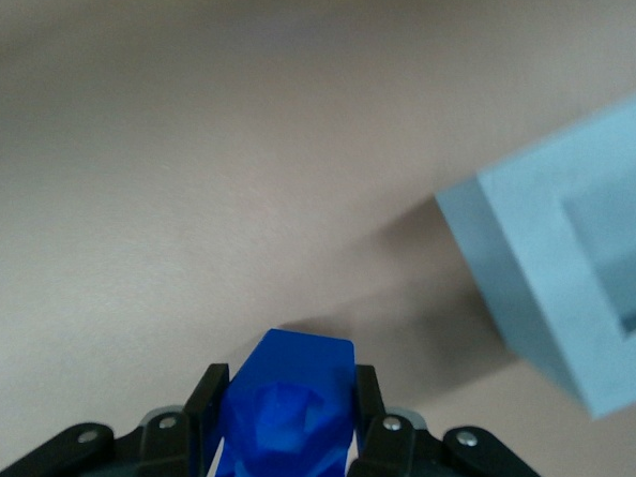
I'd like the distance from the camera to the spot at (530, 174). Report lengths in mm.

139 mm

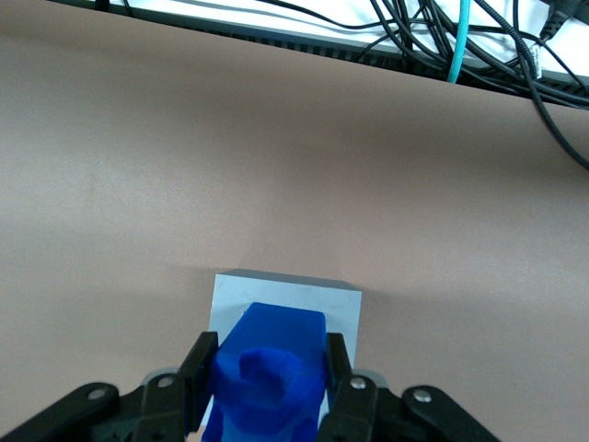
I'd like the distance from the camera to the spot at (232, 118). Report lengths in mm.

302 mm

